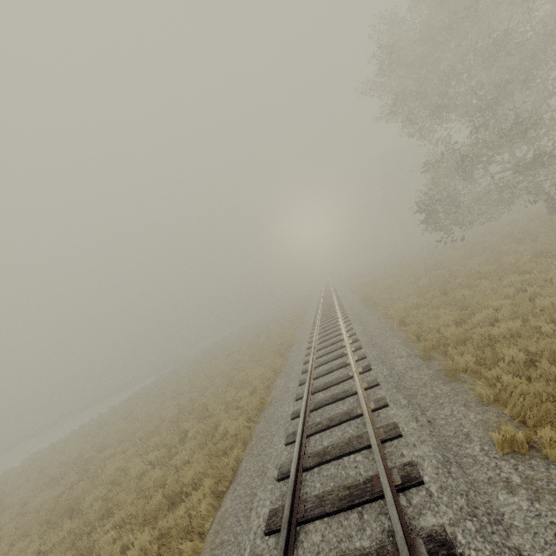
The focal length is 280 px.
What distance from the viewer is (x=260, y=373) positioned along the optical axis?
14.6 meters

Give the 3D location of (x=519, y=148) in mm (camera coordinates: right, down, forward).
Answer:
(11729, -6296, 13477)

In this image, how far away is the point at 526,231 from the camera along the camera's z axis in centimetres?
1747

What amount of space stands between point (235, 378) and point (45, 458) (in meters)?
16.4

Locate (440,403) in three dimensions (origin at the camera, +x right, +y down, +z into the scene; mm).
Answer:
(3209, 2473, 5477)

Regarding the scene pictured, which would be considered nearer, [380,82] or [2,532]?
[2,532]

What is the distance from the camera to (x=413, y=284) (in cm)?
1795

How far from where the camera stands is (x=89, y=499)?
357 inches

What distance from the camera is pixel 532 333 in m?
6.70

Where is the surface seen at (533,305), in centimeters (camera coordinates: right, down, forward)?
(741, 79, 805)

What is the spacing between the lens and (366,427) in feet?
18.4

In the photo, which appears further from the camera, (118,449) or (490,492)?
(118,449)

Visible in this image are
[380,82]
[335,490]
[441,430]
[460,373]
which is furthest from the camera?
[380,82]

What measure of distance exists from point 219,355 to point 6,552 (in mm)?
22525

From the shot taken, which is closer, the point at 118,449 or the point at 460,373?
the point at 460,373

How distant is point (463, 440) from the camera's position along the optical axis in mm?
4371

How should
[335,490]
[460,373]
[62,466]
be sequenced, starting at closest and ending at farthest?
[335,490] → [460,373] → [62,466]

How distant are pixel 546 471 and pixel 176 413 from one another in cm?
1520

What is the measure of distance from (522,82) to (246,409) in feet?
64.9

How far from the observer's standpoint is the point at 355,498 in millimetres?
4035

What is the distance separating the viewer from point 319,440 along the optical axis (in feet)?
19.5

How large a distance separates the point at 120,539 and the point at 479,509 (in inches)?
324
